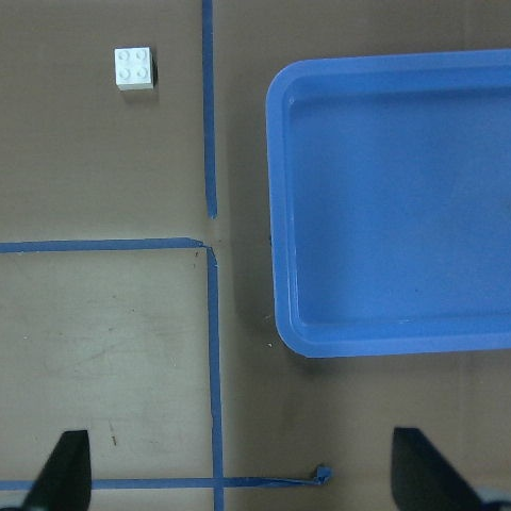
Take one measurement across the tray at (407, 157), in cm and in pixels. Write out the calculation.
True size: about 26.2 cm
Opposite edges: (403, 55), (416, 352)
Size in the image = sqrt((416 - 403)^2 + (352 - 55)^2) = 297 px
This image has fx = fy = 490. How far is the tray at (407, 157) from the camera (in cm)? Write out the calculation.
Depth = focal length * true size / size in the image = 490 * 26.2 / 297 = 43.2 cm
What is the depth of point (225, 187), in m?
0.474
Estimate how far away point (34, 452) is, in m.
0.496
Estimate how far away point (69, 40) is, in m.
0.470
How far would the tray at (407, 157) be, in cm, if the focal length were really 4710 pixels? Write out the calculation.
Depth = focal length * true size / size in the image = 4710 * 26.2 / 297 = 415.5 cm
